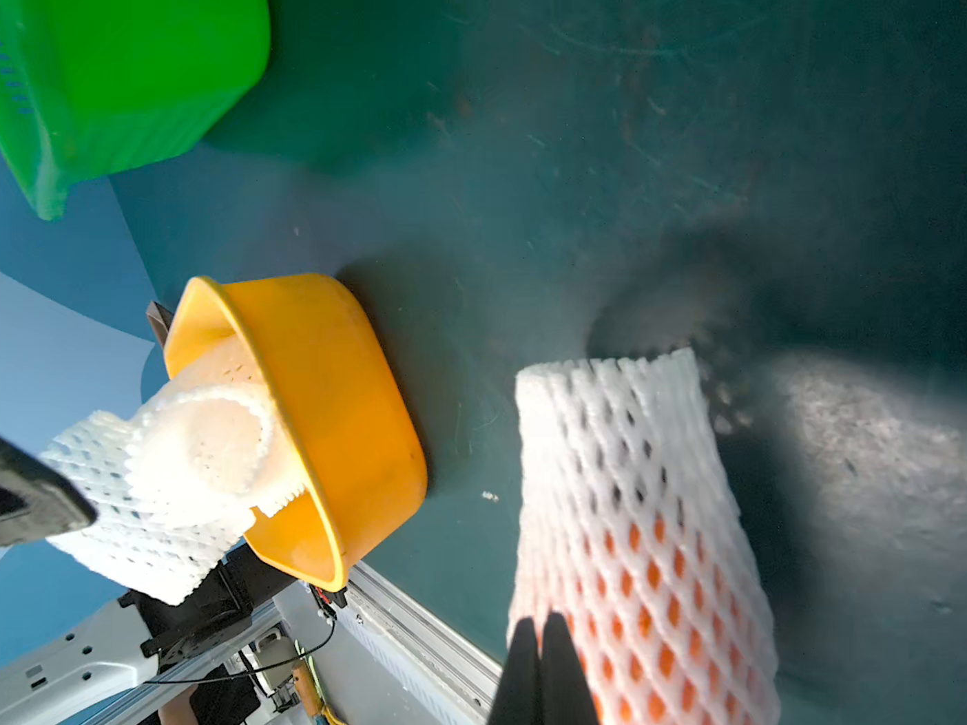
shift to point the jaws at the green perforated basket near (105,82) (cm) = 16 left, then 11 up
the green perforated basket distance along gripper axis (cm) = 14
